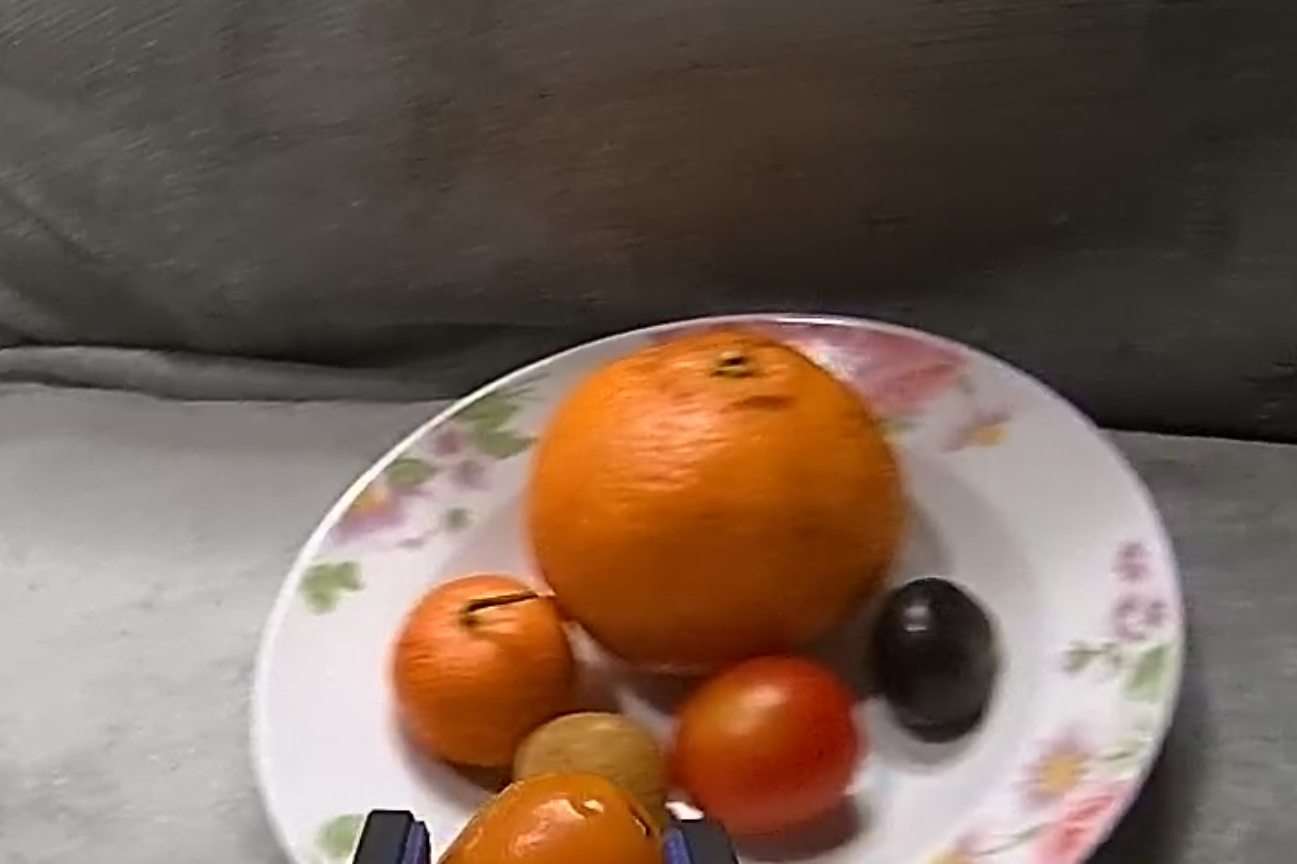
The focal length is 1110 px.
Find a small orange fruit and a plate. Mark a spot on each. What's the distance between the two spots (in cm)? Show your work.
Small orange fruit: pixel (480, 662), depth ≈ 20.3 cm
Plate: pixel (947, 841), depth ≈ 16.7 cm
Offset across the image ≈ 8.2 cm
Depth offset = 20.3 - 16.7 = 3.6 cm
Straight-line distance = √(offset across the image² + depth offset²) = √(8.2² + 3.6²) = 9.0 cm
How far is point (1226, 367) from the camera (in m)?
0.22
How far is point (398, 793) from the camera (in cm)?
20.6
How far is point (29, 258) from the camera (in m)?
0.37
